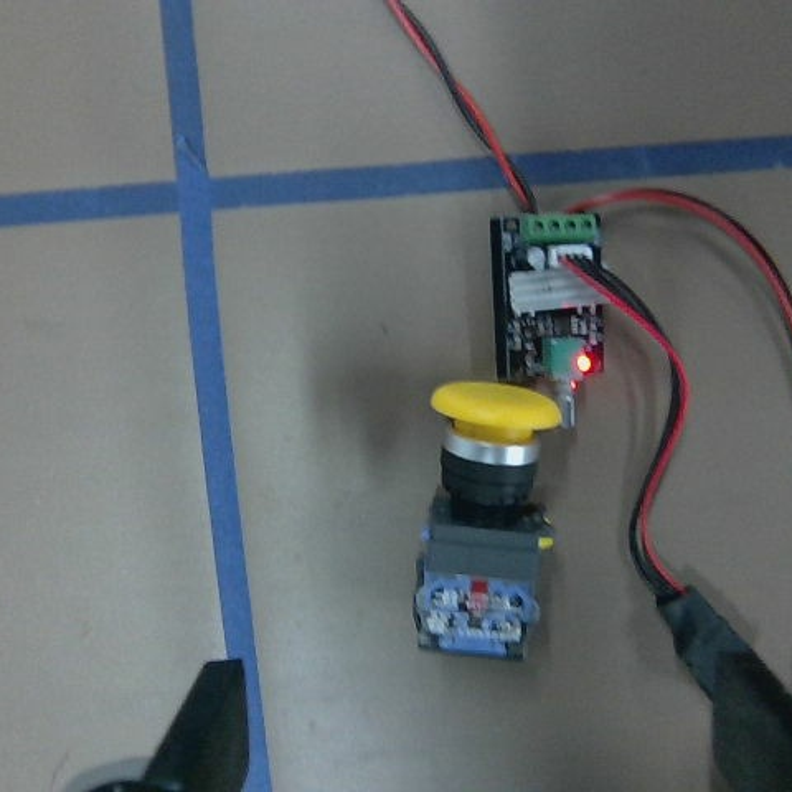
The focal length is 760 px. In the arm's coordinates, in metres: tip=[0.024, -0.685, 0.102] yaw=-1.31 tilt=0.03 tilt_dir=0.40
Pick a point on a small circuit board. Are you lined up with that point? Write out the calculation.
Small circuit board: at (546, 312)
Where the gripper would land: (458, 575)
Offset right in the image ≈ 0.030 m
Offset up in the image ≈ 0.077 m
Image right, in the arm's axes = (cos(yaw), sin(yaw)) = (cos(-1.31), sin(-1.31)) = (0.258, -0.966)
Image up, in the arm's axes = (-sin(yaw), cos(yaw)) = (0.966, 0.258)
Move = offset right · image right + offset up · image up = 0.030 · (0.258, -0.966) + 0.077 · (0.966, 0.258) = (0.082, -0.009) m
Goal = tip + move = (0.024, -0.685) + (0.082, -0.009) = (0.106, -0.694) m
Length of the move = √(0.082² + (-0.009)²) = 0.082 m
Lined up (within 0.02 m)? 0.082 ≥ 0.02, so no
